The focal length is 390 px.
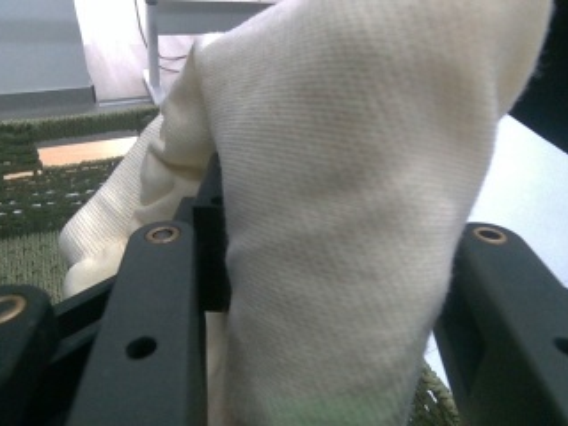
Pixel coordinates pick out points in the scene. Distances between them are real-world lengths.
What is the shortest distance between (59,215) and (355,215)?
35.6 centimetres

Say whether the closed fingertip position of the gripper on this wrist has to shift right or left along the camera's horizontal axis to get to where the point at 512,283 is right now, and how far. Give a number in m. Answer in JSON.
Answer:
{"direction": "right", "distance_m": 0.036}

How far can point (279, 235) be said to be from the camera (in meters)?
0.068

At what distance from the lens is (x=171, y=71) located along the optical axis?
2.007 meters

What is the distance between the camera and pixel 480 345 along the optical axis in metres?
0.068

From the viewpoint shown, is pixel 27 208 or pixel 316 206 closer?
pixel 316 206

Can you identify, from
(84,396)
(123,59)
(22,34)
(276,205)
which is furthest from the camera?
(123,59)

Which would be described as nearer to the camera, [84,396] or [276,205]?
[84,396]

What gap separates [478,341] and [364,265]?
0.087 ft

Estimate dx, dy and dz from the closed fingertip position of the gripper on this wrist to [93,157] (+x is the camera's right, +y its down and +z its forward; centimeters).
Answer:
(-18.1, -4.7, 24.7)

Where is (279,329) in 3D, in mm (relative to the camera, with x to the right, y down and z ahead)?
(-1, 21, 70)

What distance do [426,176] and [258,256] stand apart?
0.105ft

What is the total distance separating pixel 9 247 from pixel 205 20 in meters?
1.672

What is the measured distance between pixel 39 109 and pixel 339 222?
6.015 ft

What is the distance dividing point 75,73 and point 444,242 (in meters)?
1.813

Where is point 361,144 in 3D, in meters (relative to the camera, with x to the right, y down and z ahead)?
(0.012, -0.011, 0.061)

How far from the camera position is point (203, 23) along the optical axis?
1735 millimetres

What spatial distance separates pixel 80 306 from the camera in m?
0.073

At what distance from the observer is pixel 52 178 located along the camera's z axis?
325 mm

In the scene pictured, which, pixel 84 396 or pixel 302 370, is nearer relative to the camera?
pixel 84 396

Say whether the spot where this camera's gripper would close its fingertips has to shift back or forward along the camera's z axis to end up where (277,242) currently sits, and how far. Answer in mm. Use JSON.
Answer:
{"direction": "back", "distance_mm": 40}

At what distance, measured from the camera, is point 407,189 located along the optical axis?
0.061m

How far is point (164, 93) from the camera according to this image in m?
1.782

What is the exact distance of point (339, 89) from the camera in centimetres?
6.0

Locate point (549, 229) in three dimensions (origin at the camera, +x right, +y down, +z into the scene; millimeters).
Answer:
(336, 21, 490)

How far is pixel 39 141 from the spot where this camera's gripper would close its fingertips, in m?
0.282

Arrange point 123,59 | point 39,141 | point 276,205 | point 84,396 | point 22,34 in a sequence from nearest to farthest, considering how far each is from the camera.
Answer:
1. point 84,396
2. point 276,205
3. point 39,141
4. point 22,34
5. point 123,59
